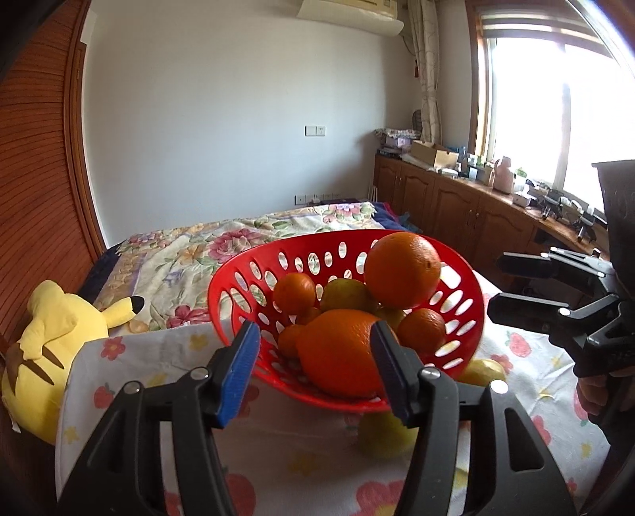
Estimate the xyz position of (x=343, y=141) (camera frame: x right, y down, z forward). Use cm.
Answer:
(24.0, -103.5, 187.8)

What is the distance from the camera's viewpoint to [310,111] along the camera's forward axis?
1659 millimetres

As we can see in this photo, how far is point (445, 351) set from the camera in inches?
7.18

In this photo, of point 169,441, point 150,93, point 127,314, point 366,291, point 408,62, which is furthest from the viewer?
point 408,62

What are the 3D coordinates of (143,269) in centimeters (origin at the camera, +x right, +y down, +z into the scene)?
(-66.5, 2.5, 77.2)

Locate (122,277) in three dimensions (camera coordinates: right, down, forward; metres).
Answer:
(-0.730, 0.055, 0.707)

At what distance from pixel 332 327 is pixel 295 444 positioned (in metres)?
0.109

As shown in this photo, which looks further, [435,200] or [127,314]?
[435,200]

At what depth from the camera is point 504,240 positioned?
1032 millimetres

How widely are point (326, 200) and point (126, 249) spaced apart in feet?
5.435

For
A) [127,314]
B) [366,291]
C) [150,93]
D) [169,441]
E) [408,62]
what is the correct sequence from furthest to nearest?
[408,62] → [150,93] → [127,314] → [366,291] → [169,441]

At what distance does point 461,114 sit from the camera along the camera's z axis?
1.385 metres

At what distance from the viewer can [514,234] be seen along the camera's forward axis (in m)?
0.962

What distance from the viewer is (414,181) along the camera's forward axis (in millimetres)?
1651

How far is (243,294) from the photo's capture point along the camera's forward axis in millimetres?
227

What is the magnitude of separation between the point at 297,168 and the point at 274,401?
6.304 feet

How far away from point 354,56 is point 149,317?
7.319 feet

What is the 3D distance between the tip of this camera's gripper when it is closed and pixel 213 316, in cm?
7.1

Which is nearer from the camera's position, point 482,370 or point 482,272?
point 482,370

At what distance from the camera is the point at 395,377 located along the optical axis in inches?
3.07

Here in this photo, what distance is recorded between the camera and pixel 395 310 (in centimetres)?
23.0

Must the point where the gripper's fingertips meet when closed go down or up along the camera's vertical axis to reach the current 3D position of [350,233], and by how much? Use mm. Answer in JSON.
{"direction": "up", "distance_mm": 72}

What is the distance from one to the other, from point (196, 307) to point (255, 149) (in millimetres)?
1446

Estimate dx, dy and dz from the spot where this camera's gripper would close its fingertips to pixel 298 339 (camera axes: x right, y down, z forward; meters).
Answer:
(-0.014, 0.030, 0.067)

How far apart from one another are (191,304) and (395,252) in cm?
67.0

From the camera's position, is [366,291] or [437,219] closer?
[366,291]

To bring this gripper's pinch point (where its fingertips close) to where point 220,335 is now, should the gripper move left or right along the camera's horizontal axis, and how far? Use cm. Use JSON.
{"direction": "left", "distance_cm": 5.9}
